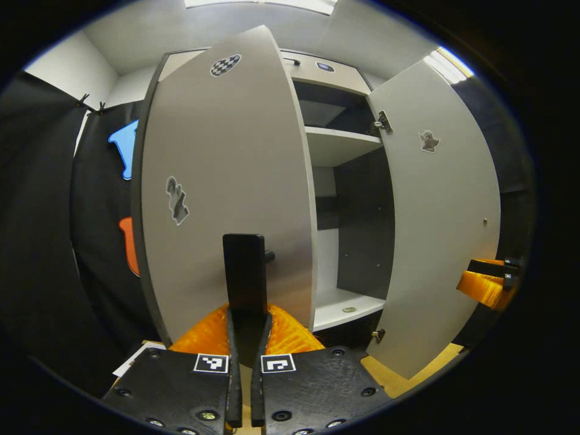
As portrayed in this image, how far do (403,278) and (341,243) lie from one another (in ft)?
1.013

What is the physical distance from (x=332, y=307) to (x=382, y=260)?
195 mm

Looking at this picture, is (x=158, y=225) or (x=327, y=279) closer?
(x=158, y=225)

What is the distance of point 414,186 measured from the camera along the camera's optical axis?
327mm

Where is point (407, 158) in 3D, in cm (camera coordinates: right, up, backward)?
(24.9, 13.4, -32.8)

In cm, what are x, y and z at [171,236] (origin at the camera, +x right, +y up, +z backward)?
(-15.0, -2.8, -21.2)

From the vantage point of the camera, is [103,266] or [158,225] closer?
[158,225]

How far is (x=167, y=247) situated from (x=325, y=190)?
53.7 cm

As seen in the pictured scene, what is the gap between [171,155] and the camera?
0.675 ft

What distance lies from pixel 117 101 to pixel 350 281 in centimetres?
137.8

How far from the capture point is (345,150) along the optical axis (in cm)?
45.0

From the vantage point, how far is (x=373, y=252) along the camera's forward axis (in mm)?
494

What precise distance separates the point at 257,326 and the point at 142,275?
234 millimetres

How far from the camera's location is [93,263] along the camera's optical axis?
44.0 cm

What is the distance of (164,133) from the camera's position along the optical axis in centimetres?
20.8

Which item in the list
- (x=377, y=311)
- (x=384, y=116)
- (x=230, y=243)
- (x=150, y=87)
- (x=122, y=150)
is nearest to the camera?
(x=230, y=243)

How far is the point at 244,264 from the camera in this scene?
118 millimetres

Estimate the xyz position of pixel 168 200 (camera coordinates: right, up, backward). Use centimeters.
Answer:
(-15.3, 2.5, -21.0)

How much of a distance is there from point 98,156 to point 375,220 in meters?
1.062

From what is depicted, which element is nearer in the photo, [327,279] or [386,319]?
[386,319]

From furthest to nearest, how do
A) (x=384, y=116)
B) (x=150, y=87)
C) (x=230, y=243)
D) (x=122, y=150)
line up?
(x=122, y=150), (x=384, y=116), (x=150, y=87), (x=230, y=243)

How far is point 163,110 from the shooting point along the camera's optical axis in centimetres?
20.9

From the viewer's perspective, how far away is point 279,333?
94mm
